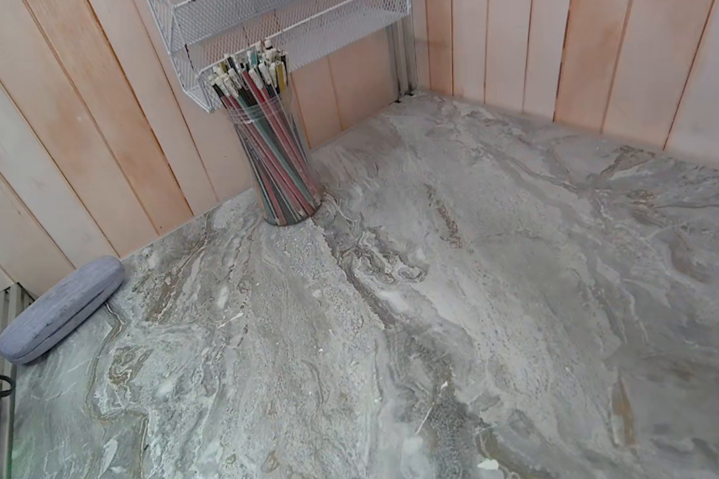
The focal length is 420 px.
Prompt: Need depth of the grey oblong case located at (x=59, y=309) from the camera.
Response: Roughly 486 mm from the viewpoint.

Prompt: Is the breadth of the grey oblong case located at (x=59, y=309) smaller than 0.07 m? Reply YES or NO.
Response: YES.

